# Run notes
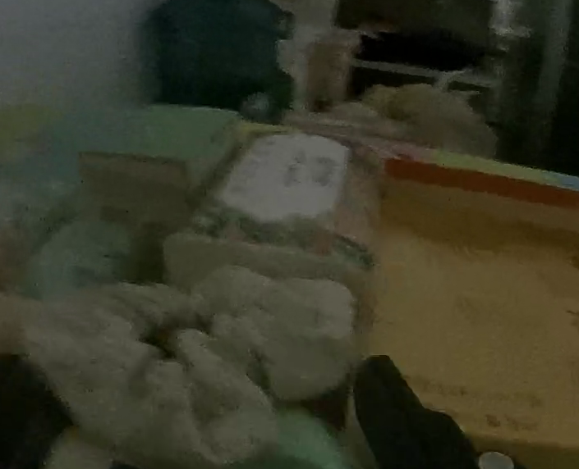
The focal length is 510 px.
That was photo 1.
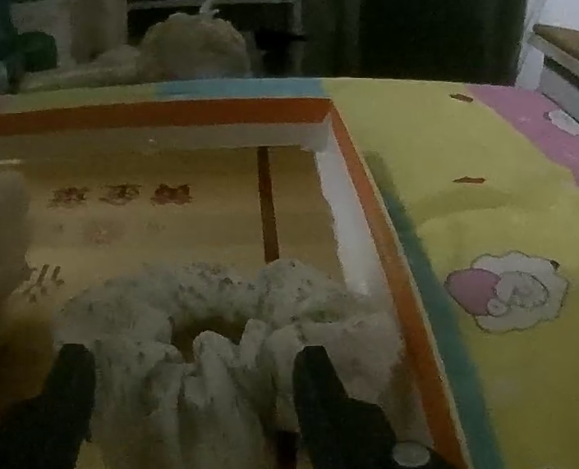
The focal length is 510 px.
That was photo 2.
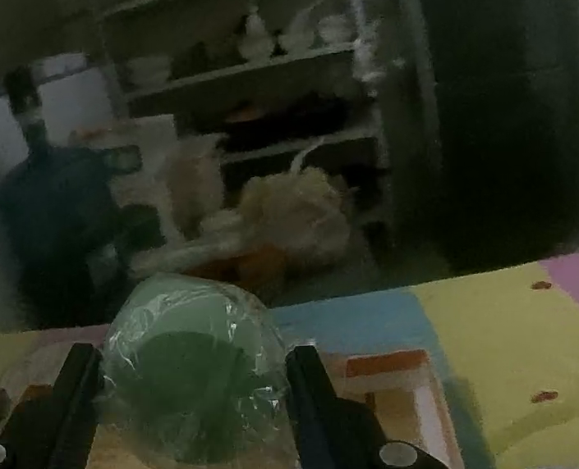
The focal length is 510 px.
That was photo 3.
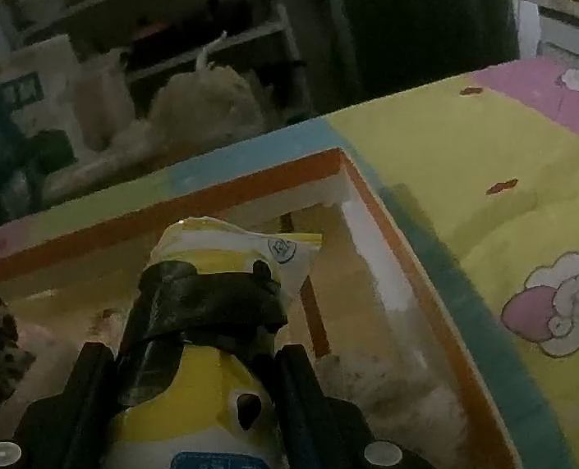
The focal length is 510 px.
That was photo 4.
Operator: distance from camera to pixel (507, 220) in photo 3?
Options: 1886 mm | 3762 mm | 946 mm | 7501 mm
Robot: 1886 mm
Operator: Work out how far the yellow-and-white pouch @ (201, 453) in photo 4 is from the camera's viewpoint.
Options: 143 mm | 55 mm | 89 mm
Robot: 89 mm
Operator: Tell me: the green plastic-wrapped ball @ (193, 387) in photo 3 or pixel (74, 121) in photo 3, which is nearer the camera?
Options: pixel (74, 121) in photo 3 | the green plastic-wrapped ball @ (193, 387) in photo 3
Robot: the green plastic-wrapped ball @ (193, 387) in photo 3
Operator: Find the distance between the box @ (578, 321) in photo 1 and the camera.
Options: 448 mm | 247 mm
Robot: 247 mm
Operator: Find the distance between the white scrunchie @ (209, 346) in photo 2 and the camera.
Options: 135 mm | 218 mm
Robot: 135 mm
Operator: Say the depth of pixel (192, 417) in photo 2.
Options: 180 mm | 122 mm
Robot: 122 mm
